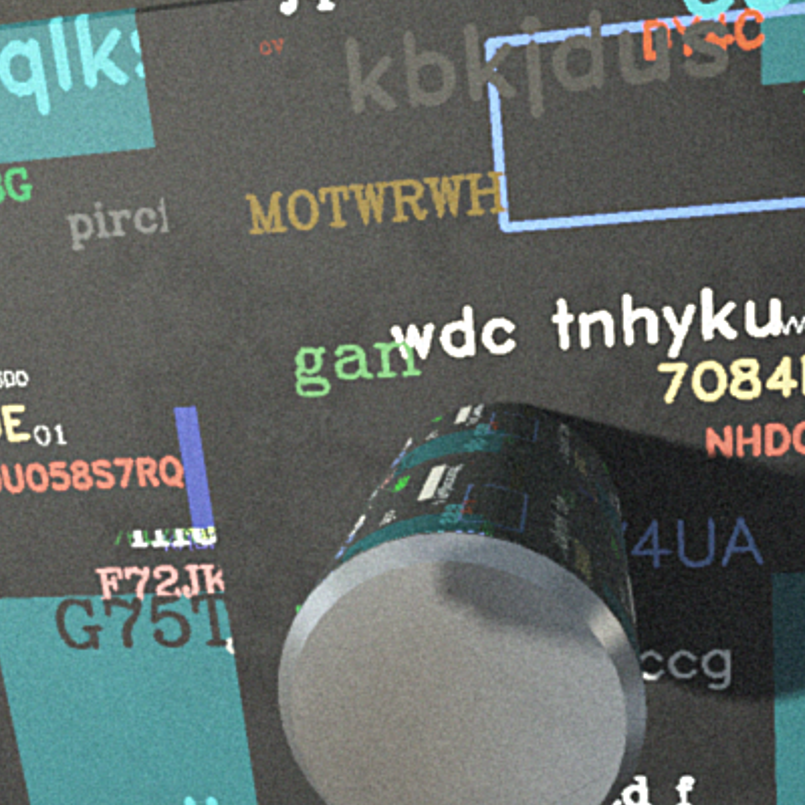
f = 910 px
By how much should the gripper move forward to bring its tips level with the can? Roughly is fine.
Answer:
7 centimetres
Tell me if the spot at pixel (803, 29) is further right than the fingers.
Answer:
Yes
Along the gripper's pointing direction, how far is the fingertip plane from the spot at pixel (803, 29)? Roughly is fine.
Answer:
16 centimetres
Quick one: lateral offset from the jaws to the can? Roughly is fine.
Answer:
Right: 1 centimetre
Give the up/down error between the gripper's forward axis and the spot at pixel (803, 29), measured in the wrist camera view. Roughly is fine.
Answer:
Up: 10 centimetres
